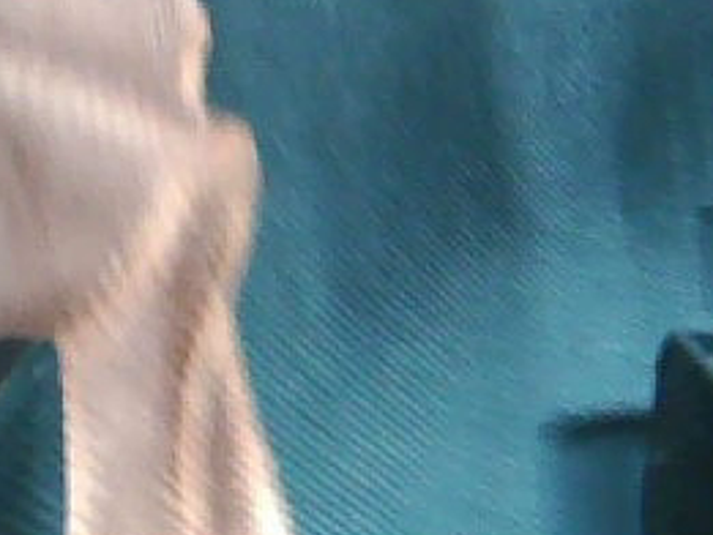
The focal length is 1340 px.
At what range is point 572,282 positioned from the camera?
11.32 inches

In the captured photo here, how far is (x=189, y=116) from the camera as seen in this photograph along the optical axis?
0.757 feet

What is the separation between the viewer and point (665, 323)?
30.5 cm

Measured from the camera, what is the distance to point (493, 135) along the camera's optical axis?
0.895ft

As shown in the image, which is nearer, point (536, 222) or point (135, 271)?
point (135, 271)

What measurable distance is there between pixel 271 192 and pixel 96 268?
36 mm

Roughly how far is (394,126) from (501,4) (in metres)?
0.039

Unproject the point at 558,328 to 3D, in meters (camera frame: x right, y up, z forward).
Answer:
(0.042, -0.013, 0.286)

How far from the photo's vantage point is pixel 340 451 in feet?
0.834

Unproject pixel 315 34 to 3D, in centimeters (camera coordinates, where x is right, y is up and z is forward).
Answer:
(-0.8, 4.3, 24.6)

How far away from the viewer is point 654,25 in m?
0.301

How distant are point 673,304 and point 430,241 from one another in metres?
0.072

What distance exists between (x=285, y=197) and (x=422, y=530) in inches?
2.77

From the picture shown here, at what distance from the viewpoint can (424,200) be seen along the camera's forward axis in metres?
0.263

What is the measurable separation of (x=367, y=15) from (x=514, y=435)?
91 mm

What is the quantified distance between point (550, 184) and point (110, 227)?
0.101m

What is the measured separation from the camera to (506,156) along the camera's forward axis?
275mm

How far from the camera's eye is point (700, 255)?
311 millimetres

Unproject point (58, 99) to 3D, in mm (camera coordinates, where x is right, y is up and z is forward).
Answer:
(-48, 27, 216)
